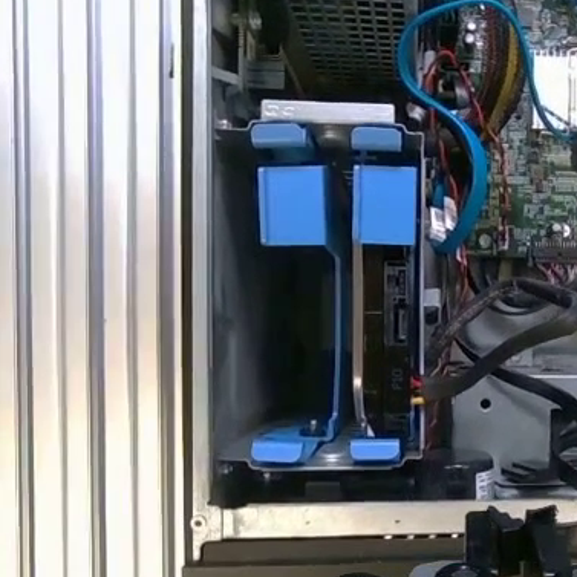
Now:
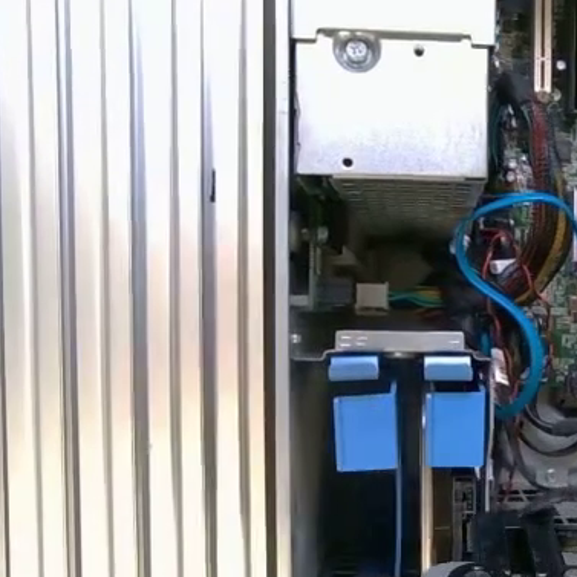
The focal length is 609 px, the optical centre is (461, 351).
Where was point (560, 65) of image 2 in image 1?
out of view
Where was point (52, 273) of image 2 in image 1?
[7, 138]
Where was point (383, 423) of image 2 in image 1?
[310, 196]
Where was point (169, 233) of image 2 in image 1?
[127, 101]
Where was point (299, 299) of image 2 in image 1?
[226, 75]
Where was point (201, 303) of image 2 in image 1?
[159, 172]
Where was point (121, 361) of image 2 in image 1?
[77, 229]
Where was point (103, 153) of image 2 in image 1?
[60, 19]
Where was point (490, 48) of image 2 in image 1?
out of view
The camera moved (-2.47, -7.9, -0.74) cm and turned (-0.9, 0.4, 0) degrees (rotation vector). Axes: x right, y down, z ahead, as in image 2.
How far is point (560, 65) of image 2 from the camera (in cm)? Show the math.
In image 1: out of view, so can't triangulate
Depth ≈ 33.0 cm
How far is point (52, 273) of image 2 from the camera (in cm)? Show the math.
In image 1: (7, 138)
Lens distortion: too large to triangulate
Depth ≈ 33.3 cm
